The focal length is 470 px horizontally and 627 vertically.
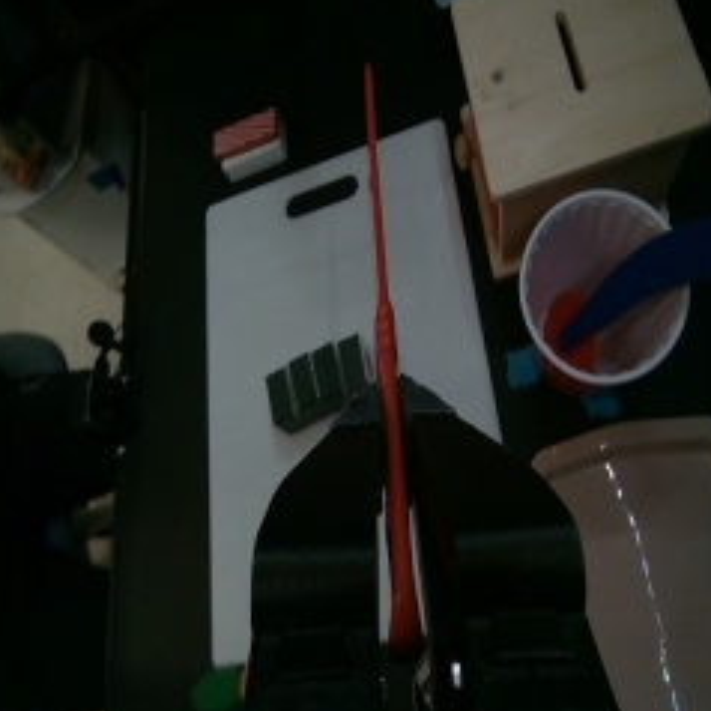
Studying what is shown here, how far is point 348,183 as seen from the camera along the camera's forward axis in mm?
497

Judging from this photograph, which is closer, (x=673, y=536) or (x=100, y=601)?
(x=673, y=536)

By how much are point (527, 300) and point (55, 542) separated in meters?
0.952

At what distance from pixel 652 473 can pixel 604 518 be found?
1.78 inches

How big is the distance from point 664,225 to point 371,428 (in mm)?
278

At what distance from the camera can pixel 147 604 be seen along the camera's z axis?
0.439 m

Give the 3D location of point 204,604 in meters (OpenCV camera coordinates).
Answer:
(-0.136, 0.168, 0.423)

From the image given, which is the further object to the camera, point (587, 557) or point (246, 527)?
point (246, 527)

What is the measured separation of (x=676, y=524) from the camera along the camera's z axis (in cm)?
34.0

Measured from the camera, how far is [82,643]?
2.525 feet

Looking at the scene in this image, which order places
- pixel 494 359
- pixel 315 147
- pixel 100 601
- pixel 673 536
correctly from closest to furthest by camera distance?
1. pixel 673 536
2. pixel 494 359
3. pixel 315 147
4. pixel 100 601

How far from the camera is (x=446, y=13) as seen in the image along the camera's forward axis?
0.520 metres

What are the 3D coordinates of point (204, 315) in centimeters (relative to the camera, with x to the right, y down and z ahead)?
(-16.2, -3.3, 50.6)

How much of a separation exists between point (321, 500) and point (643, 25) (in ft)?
1.251

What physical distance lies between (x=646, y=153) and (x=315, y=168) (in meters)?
0.319

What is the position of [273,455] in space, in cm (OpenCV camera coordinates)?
(-7.7, 7.0, 44.1)

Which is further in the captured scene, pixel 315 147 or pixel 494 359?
pixel 315 147

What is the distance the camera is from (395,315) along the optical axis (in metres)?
0.446

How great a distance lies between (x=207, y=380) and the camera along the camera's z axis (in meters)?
0.483

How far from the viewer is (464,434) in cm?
9.9

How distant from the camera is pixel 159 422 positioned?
1.597 ft

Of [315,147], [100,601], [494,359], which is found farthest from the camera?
[100,601]

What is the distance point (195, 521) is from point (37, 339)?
0.737m
